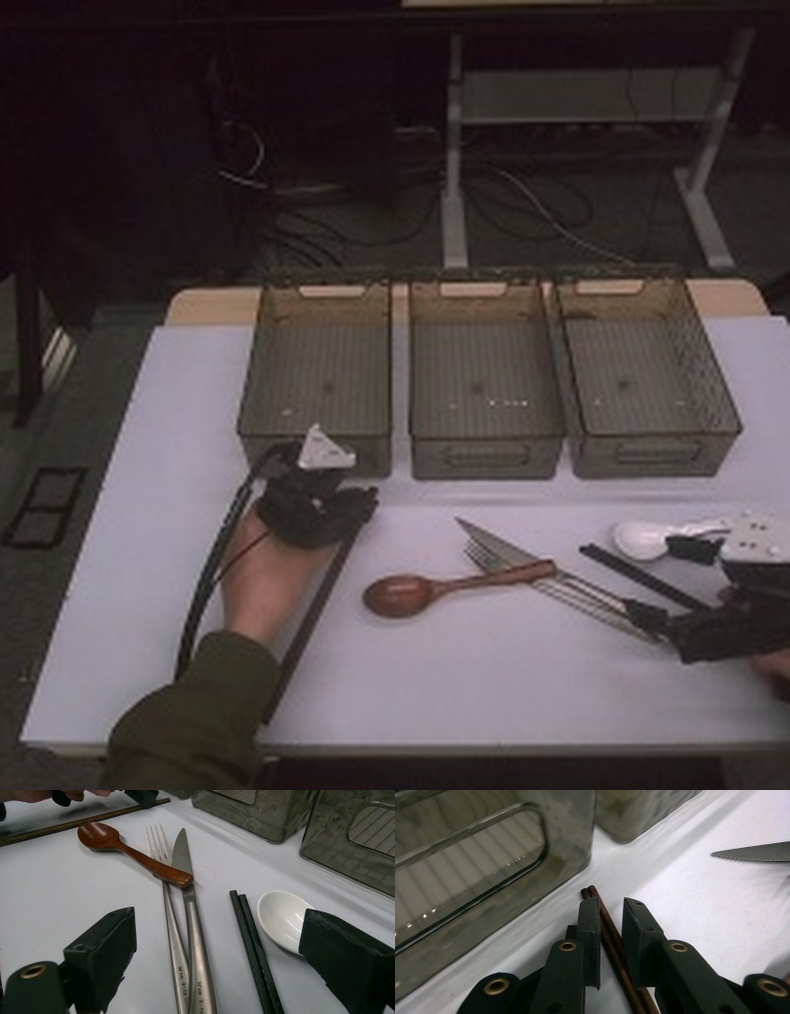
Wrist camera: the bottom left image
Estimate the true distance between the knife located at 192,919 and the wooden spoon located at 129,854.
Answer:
10.8cm
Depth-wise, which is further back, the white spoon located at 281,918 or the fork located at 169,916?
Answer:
the fork
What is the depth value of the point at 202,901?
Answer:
17.4cm
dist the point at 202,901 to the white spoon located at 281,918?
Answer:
6.4cm
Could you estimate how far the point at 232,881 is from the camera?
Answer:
18.4cm
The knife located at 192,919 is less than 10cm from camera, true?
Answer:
no
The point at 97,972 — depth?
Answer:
5.8cm
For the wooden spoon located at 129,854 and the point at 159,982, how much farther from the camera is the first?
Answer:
7.9cm
